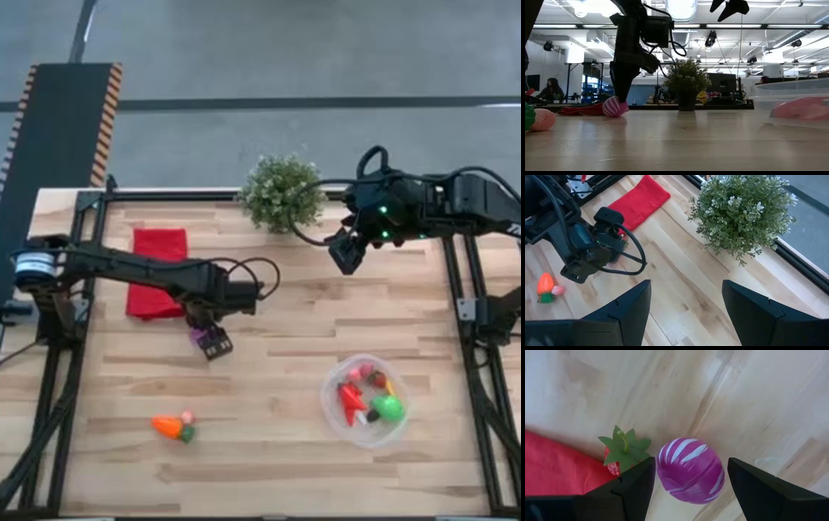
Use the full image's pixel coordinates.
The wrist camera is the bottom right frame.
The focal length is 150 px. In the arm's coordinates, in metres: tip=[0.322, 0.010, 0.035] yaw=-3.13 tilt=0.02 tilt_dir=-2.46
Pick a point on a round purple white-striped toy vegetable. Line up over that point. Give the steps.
Round purple white-striped toy vegetable: pixel (689, 470)
Spot straight below the gripper: (692, 463)
Offset right in the image ≈ -0.003 m
Offset up in the image ≈ -0.002 m
Image right, in the arm's axes = (cos(yaw), sin(yaw)) = (cos(-3.13), sin(-3.13)) = (-1.000, -0.012)
Image up, in the arm's axes = (-sin(yaw), cos(yaw)) = (0.012, -1.000)
Move = offset right × image right + offset up × image up = -0.003 × (-1.000, -0.012) + (-0.002) × (0.012, -1.000) = (0.003, 0.002) m
Target = tip + move = (0.322, 0.010) + (0.003, 0.002) = (0.325, 0.012) m
Distance to move = √(0.003² + 0.002²) = 0.004 m
Lined up before the move (within 0.02 m)? 0.004 < 0.02, so yes
